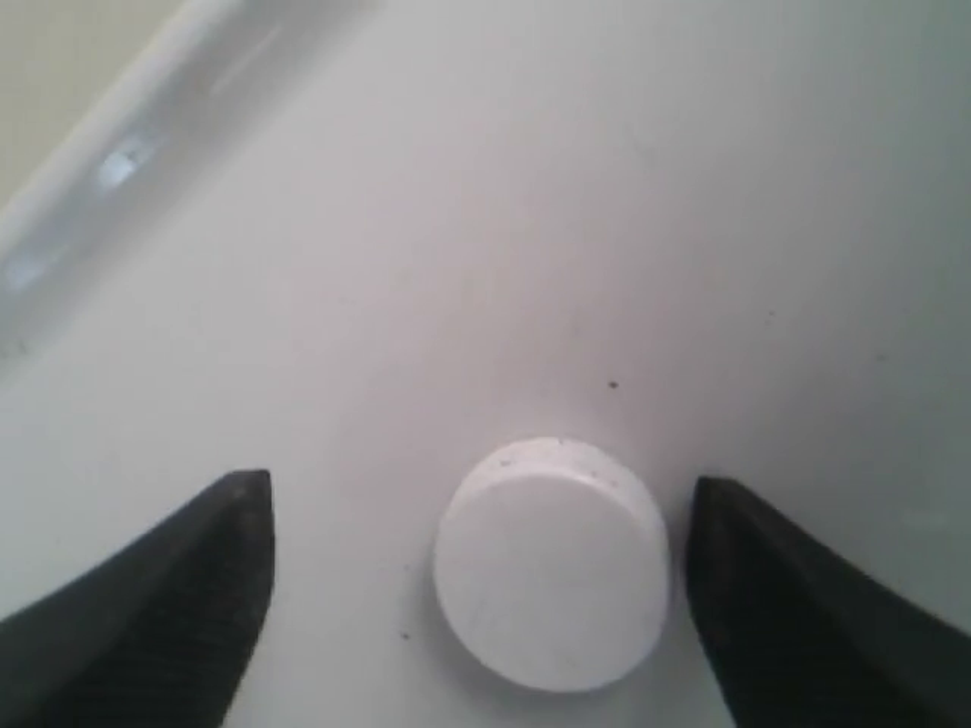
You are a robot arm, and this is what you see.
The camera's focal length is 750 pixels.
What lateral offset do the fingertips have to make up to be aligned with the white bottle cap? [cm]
right by 1.0
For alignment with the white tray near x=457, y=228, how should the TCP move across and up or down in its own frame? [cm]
left by 0.6 and up by 4.2
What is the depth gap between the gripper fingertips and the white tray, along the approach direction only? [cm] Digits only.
2.9
